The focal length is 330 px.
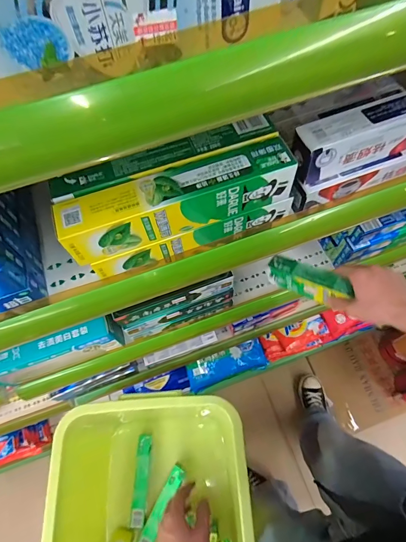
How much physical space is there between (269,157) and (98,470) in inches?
32.92

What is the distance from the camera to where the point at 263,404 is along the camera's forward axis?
4.410ft

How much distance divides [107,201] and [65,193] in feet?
0.148

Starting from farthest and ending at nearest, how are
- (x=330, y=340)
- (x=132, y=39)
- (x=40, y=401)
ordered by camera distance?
1. (x=330, y=340)
2. (x=40, y=401)
3. (x=132, y=39)

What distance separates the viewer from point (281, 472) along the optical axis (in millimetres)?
1259

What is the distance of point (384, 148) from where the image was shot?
0.381 m

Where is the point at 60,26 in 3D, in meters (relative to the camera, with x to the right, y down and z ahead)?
(-0.068, -0.116, 0.159)

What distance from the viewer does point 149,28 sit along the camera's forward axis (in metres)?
0.174

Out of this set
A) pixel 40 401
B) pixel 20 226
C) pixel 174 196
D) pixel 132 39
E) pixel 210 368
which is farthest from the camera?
pixel 210 368

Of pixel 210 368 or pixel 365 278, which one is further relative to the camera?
pixel 210 368

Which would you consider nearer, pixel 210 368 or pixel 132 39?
pixel 132 39

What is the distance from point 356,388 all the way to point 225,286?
3.548 feet

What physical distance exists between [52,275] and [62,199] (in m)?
0.131

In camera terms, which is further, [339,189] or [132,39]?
[339,189]

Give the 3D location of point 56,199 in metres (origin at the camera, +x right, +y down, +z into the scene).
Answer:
(-0.140, -0.069, 0.321)

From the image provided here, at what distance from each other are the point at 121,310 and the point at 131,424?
0.502m

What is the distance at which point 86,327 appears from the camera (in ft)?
1.815

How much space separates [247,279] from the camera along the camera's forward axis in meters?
0.689

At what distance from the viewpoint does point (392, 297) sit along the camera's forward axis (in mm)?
446

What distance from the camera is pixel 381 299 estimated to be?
1.491 ft

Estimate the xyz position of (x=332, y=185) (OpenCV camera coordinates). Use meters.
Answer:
(0.152, -0.100, 0.391)

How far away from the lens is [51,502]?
0.624m

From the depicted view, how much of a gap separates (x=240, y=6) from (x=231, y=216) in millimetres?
201
